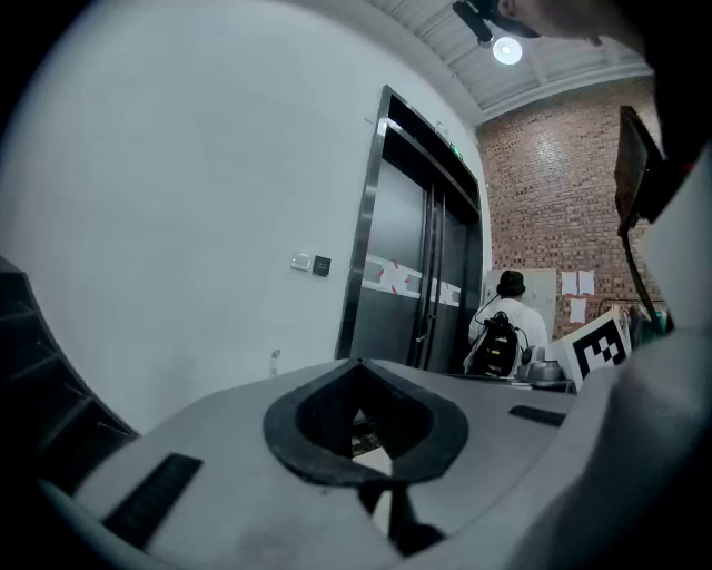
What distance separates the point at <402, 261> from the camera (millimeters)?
1480 millimeters

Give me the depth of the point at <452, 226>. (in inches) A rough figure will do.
82 inches

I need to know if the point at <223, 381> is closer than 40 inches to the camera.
yes

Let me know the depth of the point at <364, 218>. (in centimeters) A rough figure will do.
96 centimeters

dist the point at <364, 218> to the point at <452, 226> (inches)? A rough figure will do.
68 inches

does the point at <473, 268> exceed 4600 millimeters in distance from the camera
no

